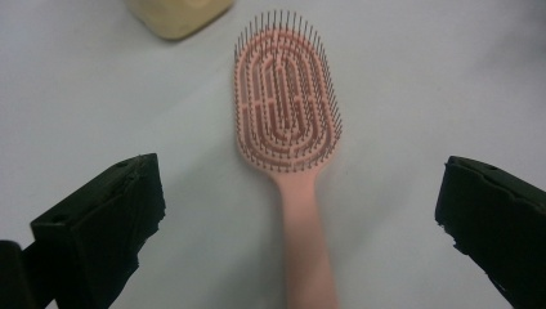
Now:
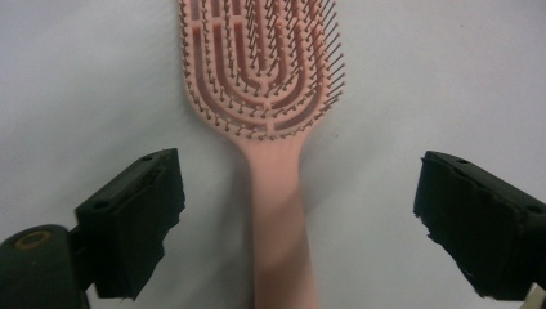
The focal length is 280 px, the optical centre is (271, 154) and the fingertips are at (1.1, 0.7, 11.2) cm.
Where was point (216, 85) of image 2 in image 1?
[257, 140]
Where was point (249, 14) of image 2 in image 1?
[277, 96]
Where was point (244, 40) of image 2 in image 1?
[275, 112]
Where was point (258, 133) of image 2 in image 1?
[285, 168]
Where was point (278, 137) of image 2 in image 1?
[299, 170]
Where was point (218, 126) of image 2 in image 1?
[258, 166]
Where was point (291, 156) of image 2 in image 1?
[309, 182]
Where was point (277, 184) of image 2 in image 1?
[299, 202]
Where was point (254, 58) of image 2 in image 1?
[281, 122]
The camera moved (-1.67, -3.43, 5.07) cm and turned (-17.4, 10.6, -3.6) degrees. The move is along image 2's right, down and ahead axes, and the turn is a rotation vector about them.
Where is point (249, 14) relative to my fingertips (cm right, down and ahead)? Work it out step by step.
Same point in image 1: (277, 96)
Lens distortion: small
With the camera's turn undone = (277, 96) rotated by (17.4, -10.6, 3.6) degrees = (229, -5)
Disparity in x = 229 − 249 = -20 px
Pixels from centre = 229 − 271 = -42 px
Depth = (focal length × move right − pixels from centre × move ahead) ÷ disparity = (280 × (-1.67) − (-42) × 5.07) ÷ (-20) = (-467.6 − (-212.94)) ÷ (-20) = -254.66 ÷ (-20) = 12.7 cm
Right of the camera = (x − centre x) × depth ÷ focal length = (249 − 271) × 12.7 ÷ 280 = -1.0 cm
Down from the camera = (y − centre y) × depth ÷ focal length = (14 − 154) × 12.7 ÷ 280 = -6.3 cm
Offset = (right, down, depth) − fingertips = (-1.0, -6.3, 12.7) − (1.1, 0.7, 11.2) = (-2.1, -7.0, 1.5) cm
If I closed now, would that point be between the fingertips? no
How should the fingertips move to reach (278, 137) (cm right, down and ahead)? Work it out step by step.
Same point in image 1: (299, 170)
Lens distortion: small
With the camera's turn undone = (299, 170) rotated by (17.4, -10.6, 3.6) degrees = (248, 83)
Disparity in y = 83 − 137 = -54 px
Pixels from centre = 83 − 154 = -71 px
Depth = (focal length × move down − pixels from centre × move ahead) ÷ disparity = (280 × (-3.43) − (-71) × 5.07) ÷ (-54) = (-960.4 − (-359.97)) ÷ (-54) = -600.43 ÷ (-54) = 11.1 cm
Right of the camera = (x − centre x) × depth ÷ focal length = (278 − 271) × 11.1 ÷ 280 = 0.3 cm
Down from the camera = (y − centre y) × depth ÷ focal length = (137 − 154) × 11.1 ÷ 280 = -0.7 cm
Offset = (right, down, depth) − fingertips = (0.3, -0.7, 11.1) − (1.1, 0.7, 11.2) = (-0.8, -1.4, -0.1) cm
If I closed now, would that point be between the fingertips? maybe
